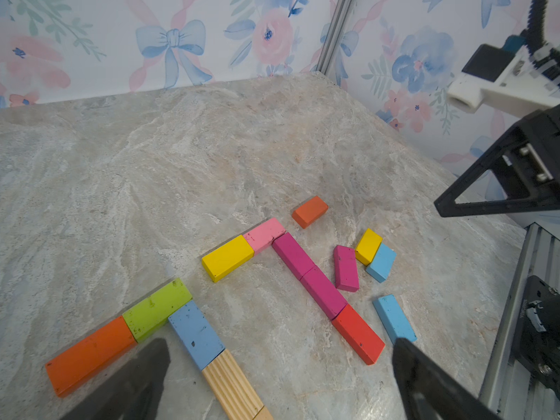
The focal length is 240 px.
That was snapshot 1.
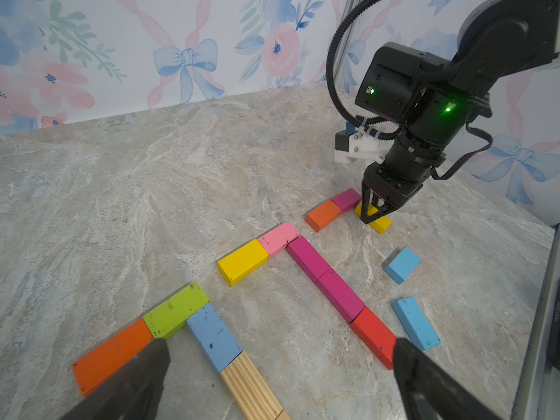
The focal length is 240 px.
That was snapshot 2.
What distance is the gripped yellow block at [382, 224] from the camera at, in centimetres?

39.6 centimetres.

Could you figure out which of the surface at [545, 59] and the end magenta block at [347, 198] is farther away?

The end magenta block at [347, 198].

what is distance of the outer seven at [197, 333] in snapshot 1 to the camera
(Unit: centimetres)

24.0 centimetres.

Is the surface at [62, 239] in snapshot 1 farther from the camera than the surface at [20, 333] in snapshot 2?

Yes.

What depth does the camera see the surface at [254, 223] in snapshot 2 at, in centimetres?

36.1 centimetres.

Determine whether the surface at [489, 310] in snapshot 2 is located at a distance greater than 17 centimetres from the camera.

Yes.

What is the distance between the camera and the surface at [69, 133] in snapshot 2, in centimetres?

39.9 centimetres.

